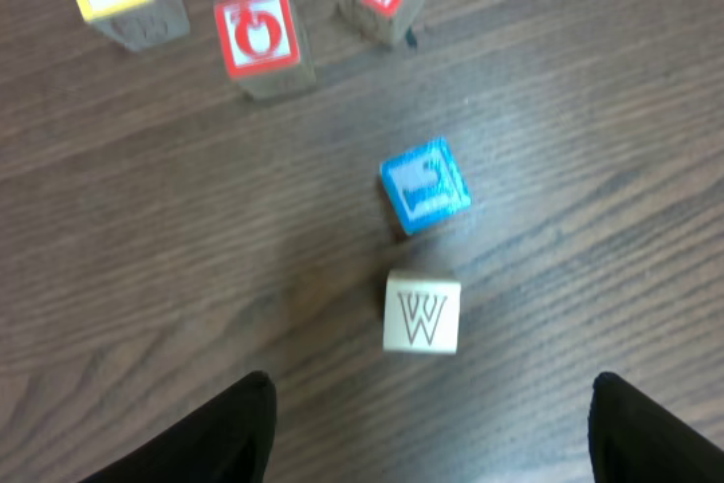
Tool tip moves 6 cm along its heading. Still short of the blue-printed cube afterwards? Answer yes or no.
Yes.
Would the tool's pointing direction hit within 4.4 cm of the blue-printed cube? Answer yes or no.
Yes.
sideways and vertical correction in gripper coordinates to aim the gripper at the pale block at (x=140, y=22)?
Left 11.8 cm / up 7.6 cm.
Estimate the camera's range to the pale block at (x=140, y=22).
~17.8 cm.
